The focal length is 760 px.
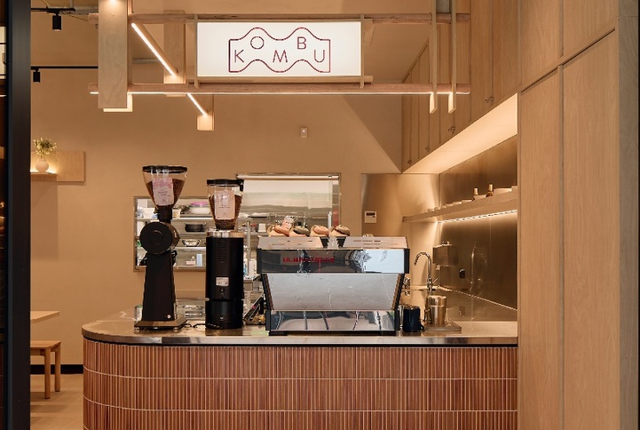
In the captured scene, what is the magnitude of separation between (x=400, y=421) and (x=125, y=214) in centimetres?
558

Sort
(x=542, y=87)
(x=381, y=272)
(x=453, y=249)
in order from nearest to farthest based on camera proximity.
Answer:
(x=542, y=87) < (x=381, y=272) < (x=453, y=249)

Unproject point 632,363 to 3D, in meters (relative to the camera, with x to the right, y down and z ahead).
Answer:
(0.85, 0.40, 2.06)

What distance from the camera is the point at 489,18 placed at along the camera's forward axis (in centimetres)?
385

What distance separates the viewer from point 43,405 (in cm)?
676

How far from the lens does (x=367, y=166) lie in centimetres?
833

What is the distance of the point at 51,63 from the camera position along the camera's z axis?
319 inches

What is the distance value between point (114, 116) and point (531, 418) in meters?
6.39

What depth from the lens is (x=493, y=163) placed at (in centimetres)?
556

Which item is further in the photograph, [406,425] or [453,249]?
[453,249]

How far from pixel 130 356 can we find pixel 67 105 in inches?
220

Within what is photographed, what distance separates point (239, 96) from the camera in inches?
326

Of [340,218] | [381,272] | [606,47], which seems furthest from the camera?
[340,218]

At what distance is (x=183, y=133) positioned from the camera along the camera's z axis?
326 inches

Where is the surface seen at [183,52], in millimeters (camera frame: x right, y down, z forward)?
(-888, -1052, 4917)

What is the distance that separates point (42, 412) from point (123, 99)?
12.5ft

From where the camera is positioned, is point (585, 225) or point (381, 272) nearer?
point (585, 225)

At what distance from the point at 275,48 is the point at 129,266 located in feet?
17.5

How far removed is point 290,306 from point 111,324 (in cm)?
97

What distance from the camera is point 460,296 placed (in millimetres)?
6249

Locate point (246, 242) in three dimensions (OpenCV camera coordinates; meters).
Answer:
(-0.77, 0.28, 7.93)

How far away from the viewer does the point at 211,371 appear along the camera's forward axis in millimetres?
3430

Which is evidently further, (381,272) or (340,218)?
(340,218)
